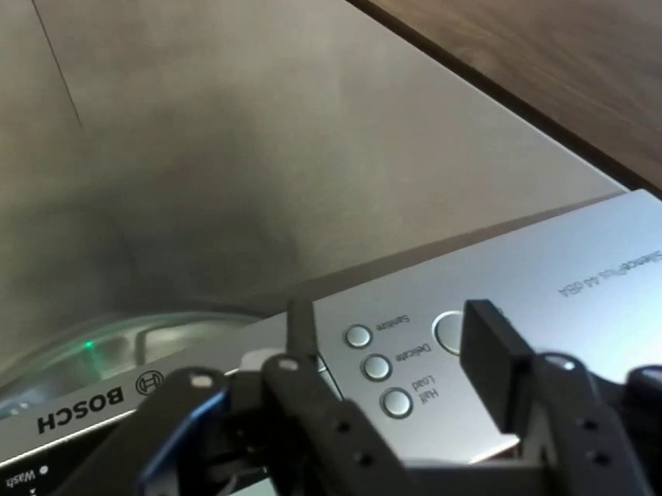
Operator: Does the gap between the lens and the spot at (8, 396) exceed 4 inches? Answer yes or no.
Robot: yes
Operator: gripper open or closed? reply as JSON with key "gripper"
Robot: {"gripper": "open"}
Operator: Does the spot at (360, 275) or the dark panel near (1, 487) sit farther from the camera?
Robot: spot at (360, 275)
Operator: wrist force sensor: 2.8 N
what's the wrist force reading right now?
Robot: The wrist force sensor reads 2.8 N.
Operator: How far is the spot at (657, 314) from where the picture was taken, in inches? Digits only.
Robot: 10.5
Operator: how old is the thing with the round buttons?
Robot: Can't tell from the photo.
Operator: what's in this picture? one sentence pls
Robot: A black robot gripper over the silver control panel of a Bosch appliance, seen upside down, with a greyish surface and some brown wood grain behind it.
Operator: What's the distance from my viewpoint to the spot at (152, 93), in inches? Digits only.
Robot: 17.7
